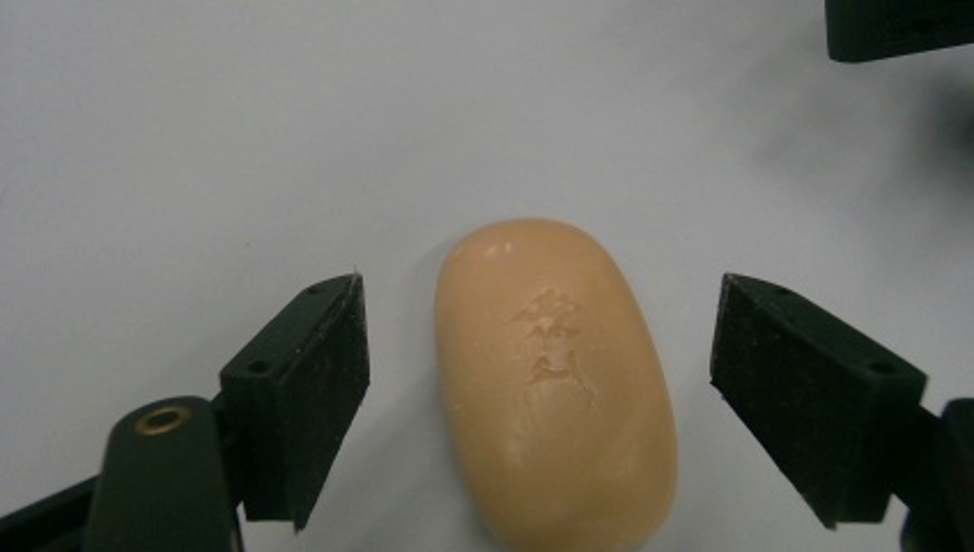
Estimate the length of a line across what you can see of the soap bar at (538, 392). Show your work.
True size ~ 5.4 cm
Edge pixels: (447, 415), (657, 363)
Apparent size = sqrt((657 - 447)**2 + (415 - 363)**2) = 216 px
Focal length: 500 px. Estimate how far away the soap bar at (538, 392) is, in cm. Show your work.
Depth = focal length * true size / apparent size = 500 * 5.4 / 216 = 12.5 cm
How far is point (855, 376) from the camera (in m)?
0.066
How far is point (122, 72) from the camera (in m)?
0.191
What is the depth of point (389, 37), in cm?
21.4
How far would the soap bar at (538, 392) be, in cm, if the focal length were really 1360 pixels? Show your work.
Depth = focal length * true size / apparent size = 1360 * 5.4 / 216 = 34.0 cm
